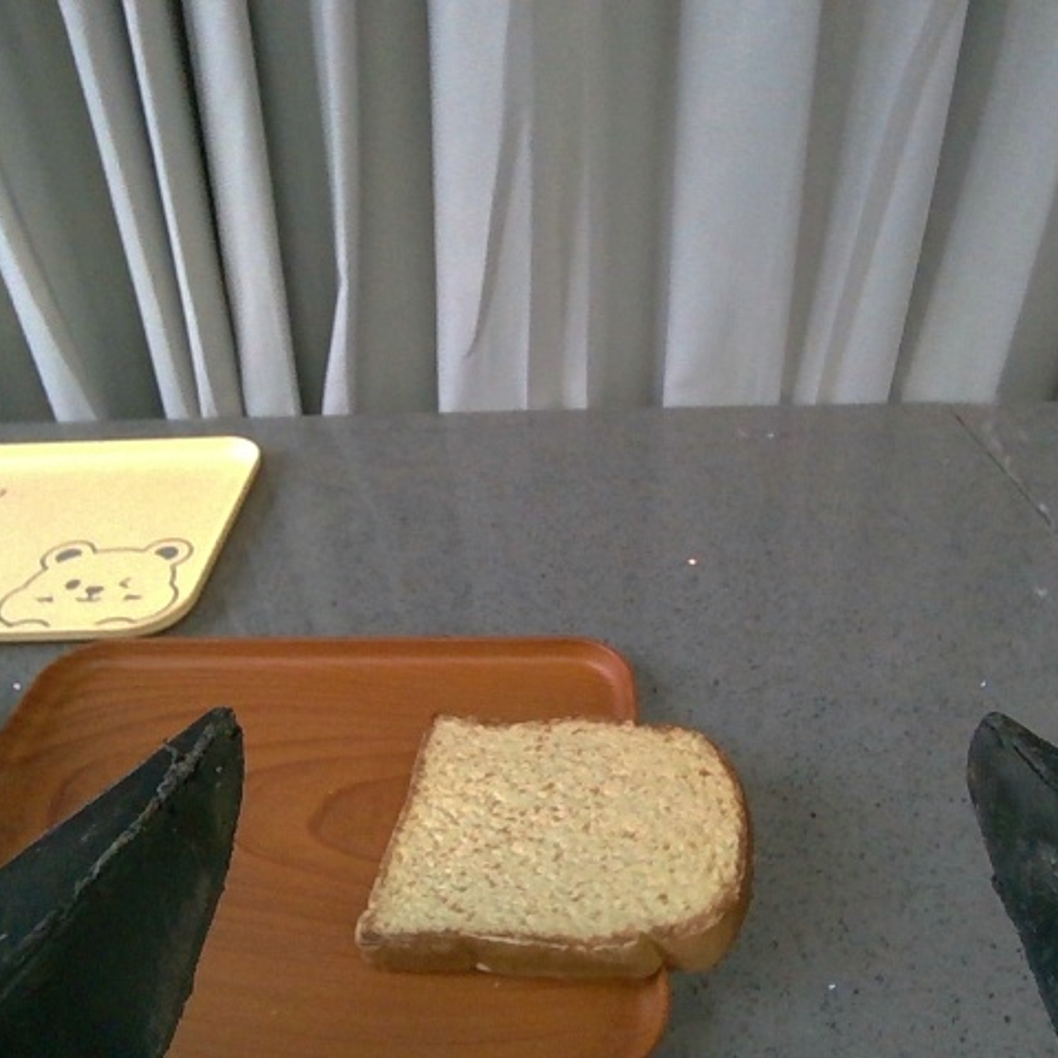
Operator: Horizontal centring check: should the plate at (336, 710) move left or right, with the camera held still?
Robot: right
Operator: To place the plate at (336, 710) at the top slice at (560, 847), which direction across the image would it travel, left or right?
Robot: right
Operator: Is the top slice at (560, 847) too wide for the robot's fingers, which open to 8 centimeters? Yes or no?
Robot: yes
